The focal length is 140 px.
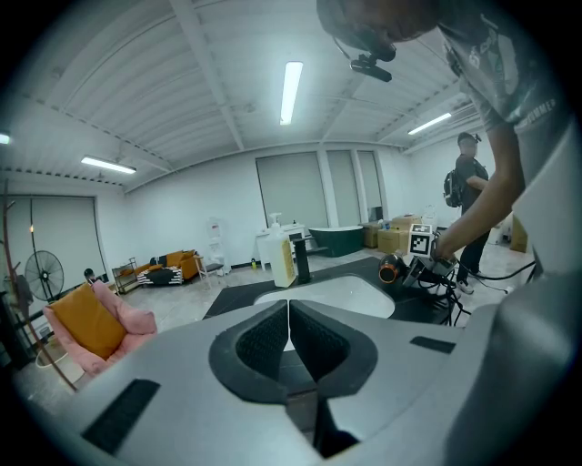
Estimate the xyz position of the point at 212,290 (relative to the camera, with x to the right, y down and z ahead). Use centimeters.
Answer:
(-132.6, 100.0, 213.9)

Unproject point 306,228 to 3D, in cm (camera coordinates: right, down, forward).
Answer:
(45.9, -12.0, 335.2)

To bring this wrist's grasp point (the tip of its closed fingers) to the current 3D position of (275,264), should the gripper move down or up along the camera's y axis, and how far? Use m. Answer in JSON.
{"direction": "down", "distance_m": 0.070}

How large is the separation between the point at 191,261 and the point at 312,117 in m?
3.872

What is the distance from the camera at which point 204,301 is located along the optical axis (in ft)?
5.901

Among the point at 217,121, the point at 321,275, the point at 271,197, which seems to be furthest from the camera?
the point at 271,197

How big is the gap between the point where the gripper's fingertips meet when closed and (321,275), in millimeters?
536

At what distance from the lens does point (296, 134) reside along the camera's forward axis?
8.873ft

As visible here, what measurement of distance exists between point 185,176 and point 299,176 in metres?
2.809

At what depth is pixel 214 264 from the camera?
227.2cm

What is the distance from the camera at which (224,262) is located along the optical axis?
2.845 meters

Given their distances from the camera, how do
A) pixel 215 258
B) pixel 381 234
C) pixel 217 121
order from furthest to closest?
pixel 215 258 > pixel 381 234 > pixel 217 121

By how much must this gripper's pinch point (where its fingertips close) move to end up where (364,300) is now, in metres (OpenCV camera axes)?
(0.235, 0.161, 0.273)

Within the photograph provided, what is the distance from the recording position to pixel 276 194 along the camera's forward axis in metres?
3.181

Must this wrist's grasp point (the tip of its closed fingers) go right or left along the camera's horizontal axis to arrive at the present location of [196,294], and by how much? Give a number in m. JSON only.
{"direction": "left", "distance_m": 1.593}

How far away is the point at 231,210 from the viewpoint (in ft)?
9.931

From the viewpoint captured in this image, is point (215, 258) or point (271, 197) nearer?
point (215, 258)

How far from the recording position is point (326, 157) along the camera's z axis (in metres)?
3.106

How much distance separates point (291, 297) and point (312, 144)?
3.590 m

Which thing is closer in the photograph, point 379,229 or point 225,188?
point 379,229

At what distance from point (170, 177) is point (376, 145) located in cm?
561.1

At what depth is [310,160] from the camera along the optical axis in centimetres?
315.4

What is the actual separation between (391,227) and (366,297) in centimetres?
277.9

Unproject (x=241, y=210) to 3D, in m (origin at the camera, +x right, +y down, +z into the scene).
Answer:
(-1.076, -0.533, 3.063)

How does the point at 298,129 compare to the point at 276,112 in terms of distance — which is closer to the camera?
the point at 276,112

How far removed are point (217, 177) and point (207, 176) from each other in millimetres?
265

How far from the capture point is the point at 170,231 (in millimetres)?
2870
